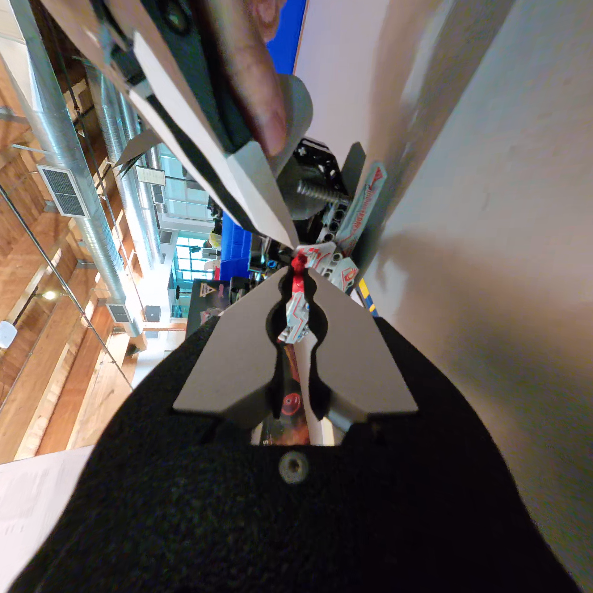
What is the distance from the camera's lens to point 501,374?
0.303 feet

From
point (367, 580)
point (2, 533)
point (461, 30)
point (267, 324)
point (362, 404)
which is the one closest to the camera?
point (367, 580)

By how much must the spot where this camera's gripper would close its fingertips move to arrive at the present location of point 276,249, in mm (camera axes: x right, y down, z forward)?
(-13, -17, 12)

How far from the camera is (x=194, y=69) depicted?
7.6 cm

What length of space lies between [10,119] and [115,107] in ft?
6.248

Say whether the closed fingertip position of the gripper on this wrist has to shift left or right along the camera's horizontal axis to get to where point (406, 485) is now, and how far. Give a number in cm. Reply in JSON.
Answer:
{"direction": "right", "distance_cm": 2.1}

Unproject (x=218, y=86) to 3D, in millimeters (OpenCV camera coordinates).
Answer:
(-27, -73, 87)

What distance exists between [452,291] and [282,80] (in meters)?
0.121

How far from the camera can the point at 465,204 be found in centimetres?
10.9

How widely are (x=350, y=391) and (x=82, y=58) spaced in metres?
6.255

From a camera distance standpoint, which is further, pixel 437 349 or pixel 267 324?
pixel 437 349

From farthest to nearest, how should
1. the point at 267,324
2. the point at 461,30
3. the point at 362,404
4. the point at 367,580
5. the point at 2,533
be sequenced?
the point at 2,533 → the point at 461,30 → the point at 267,324 → the point at 362,404 → the point at 367,580

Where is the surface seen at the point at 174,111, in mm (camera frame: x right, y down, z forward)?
(-49, -74, 99)

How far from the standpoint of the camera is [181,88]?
3.21 inches

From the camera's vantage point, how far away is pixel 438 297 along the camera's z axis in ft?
0.395

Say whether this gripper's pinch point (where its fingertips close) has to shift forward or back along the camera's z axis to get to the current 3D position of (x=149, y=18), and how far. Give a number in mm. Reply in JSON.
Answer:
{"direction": "back", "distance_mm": 86}

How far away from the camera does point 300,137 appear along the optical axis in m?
0.123

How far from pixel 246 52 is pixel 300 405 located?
0.297 meters

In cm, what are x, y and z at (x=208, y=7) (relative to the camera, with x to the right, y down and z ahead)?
(-2.9, -9.4, 8.1)

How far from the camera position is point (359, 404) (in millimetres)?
66

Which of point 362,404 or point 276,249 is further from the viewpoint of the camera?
point 276,249

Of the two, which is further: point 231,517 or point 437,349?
point 437,349

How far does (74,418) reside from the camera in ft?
14.331

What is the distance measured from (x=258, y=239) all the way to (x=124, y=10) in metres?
0.116

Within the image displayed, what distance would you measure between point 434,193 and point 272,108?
0.087 m

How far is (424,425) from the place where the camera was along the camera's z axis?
6.1 cm

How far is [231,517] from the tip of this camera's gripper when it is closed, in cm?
12.2
